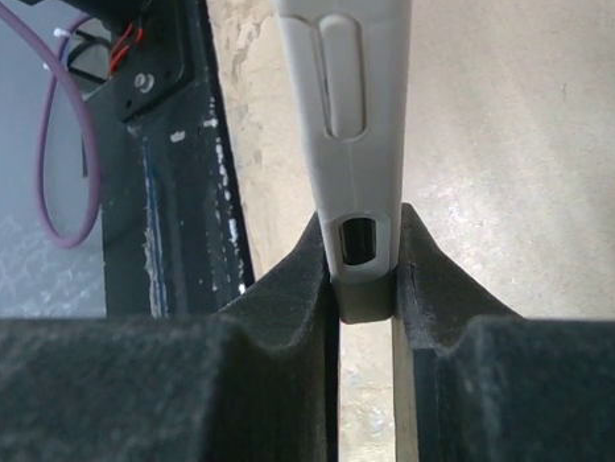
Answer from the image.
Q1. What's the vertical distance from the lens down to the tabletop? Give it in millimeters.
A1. Roughly 230 mm.

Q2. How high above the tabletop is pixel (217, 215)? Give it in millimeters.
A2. Roughly 0 mm.

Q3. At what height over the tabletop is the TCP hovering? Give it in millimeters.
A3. Roughly 106 mm.

